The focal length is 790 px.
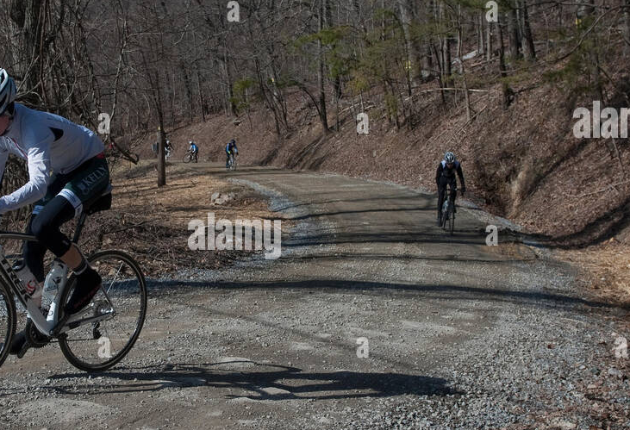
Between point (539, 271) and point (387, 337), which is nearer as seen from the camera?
point (387, 337)

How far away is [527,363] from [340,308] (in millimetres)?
2739

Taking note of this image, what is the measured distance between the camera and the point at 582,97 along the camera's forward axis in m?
27.4

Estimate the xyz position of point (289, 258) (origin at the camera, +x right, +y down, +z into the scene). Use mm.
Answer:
(-471, 779, 14165)

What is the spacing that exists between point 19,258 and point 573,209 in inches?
749

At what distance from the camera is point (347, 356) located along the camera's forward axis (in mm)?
7430

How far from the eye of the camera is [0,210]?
5.22 metres

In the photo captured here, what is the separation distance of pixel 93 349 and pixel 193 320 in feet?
7.07

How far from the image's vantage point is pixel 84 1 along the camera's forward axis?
12.3 metres

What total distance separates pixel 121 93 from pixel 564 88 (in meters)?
17.3

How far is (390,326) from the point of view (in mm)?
8977

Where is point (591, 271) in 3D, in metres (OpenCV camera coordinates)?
(5.03, 1.07, 14.94)

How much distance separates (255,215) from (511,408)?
596 inches

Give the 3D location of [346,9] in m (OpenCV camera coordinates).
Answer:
(1.56, -10.82, 43.08)

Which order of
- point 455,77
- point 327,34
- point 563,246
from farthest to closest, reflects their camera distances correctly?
point 327,34 > point 455,77 > point 563,246

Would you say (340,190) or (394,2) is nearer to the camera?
(340,190)

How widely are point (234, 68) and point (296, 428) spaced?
202ft

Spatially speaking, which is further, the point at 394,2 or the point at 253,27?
the point at 253,27

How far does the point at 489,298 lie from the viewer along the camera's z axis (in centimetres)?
1138

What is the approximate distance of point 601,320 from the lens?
34.3 ft

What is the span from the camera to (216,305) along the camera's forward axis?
9.55 meters

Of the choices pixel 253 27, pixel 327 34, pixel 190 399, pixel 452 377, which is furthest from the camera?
pixel 253 27

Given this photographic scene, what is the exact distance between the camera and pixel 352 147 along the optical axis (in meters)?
43.7
